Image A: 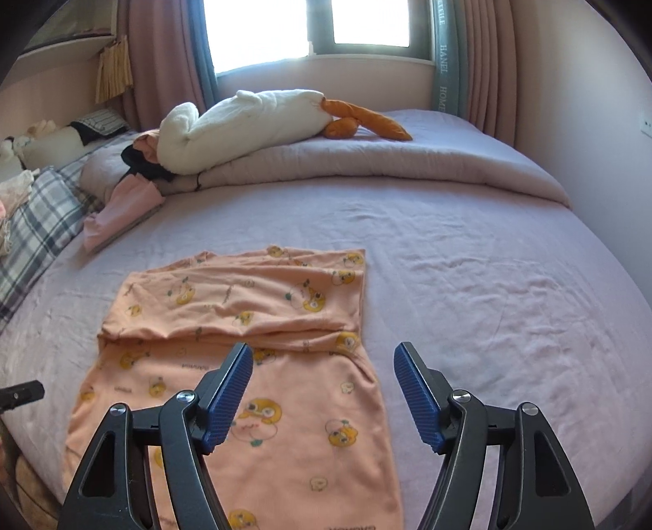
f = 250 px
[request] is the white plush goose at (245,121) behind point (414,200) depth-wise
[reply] Yes
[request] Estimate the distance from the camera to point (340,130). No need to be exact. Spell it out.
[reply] Seventy-one centimetres
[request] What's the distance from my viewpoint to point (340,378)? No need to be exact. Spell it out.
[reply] Twenty-one centimetres
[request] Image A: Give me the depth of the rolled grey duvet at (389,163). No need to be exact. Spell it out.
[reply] Fifty-five centimetres
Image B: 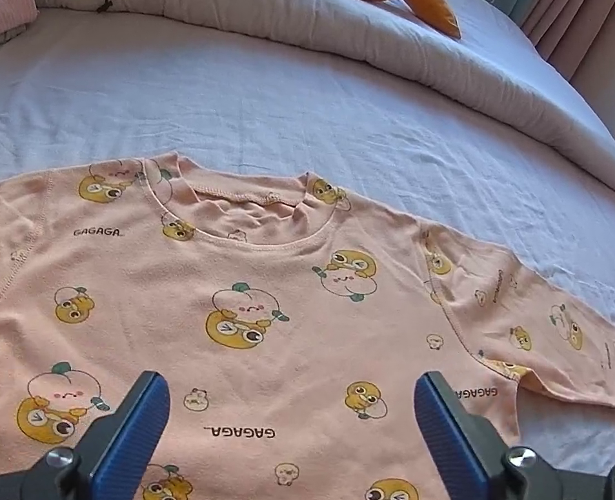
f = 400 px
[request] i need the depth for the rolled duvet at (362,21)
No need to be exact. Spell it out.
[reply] Forty-nine centimetres
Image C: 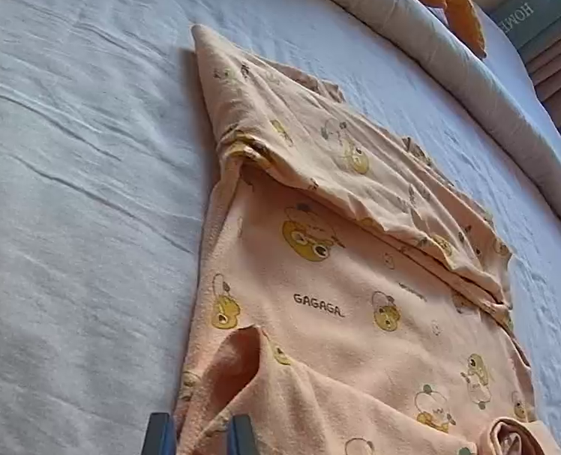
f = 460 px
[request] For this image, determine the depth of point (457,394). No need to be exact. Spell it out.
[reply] Twenty-nine centimetres
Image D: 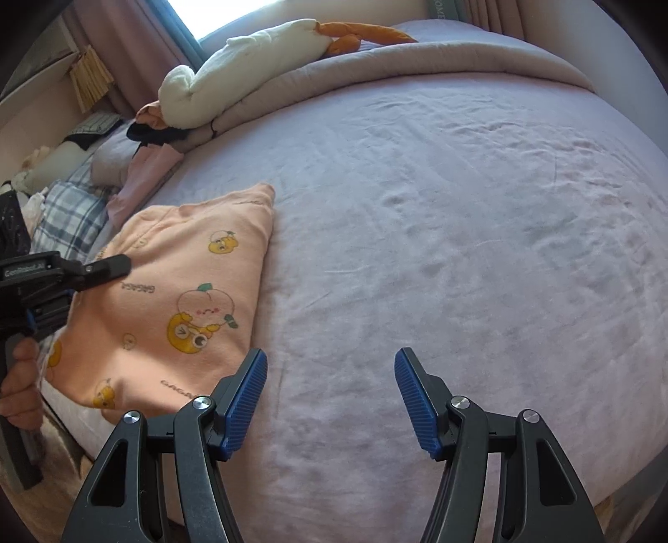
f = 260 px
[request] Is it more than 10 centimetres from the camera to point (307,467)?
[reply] Yes
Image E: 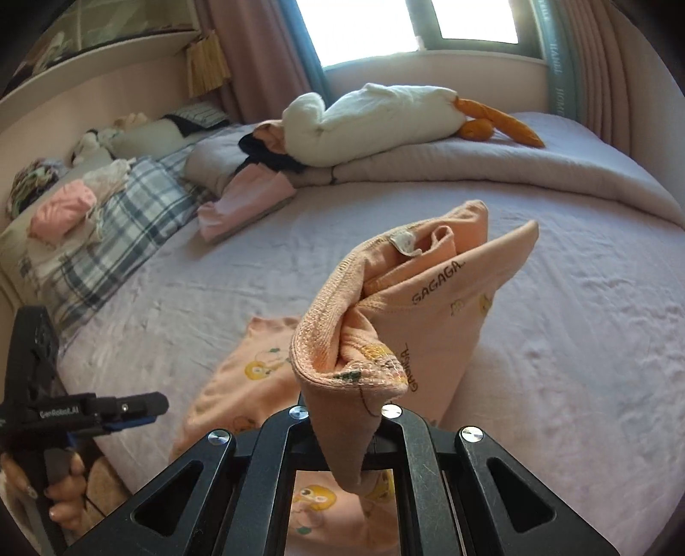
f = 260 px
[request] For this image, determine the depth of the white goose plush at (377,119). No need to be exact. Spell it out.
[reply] Fifty-four centimetres
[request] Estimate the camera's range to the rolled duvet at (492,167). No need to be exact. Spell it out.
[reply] Forty-seven centimetres
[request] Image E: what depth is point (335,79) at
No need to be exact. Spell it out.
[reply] One hundred nine centimetres
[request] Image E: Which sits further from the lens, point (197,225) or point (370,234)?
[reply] Point (197,225)
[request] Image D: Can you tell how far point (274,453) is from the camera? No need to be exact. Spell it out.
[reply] Thirteen centimetres
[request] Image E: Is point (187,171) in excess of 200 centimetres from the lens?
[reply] No
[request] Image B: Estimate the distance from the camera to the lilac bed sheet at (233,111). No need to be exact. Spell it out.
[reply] Thirty-six centimetres
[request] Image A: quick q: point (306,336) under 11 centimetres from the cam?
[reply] No
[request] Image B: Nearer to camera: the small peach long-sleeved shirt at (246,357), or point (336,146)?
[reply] The small peach long-sleeved shirt at (246,357)
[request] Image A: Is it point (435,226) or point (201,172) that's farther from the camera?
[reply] Point (201,172)
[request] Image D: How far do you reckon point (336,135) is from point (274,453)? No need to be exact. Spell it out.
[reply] Thirty-eight centimetres
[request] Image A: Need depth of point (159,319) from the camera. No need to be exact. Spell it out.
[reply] Twenty-seven centimetres
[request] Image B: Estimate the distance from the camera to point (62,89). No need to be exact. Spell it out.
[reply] Thirty-one centimetres
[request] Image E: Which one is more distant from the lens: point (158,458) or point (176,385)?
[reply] Point (176,385)
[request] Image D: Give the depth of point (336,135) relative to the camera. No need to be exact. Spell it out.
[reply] Thirty-three centimetres
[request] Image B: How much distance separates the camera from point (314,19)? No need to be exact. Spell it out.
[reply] Forty-eight centimetres
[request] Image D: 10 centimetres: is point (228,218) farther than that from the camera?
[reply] Yes
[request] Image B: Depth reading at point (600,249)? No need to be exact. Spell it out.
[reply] Forty-six centimetres
